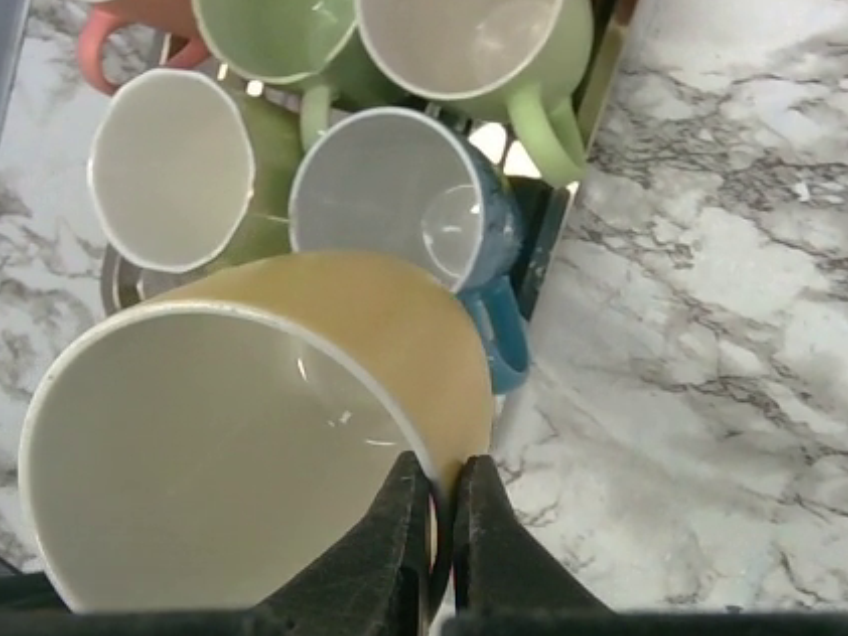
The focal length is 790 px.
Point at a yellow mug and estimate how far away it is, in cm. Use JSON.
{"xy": [220, 429], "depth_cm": 19.0}
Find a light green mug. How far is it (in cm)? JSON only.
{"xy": [474, 17], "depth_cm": 36.2}
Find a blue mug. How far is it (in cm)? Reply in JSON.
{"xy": [393, 184], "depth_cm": 35.5}
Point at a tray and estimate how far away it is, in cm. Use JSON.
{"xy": [125, 284], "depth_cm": 46.6}
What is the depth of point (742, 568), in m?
0.369
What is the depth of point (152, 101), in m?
0.325
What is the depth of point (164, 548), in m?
0.169
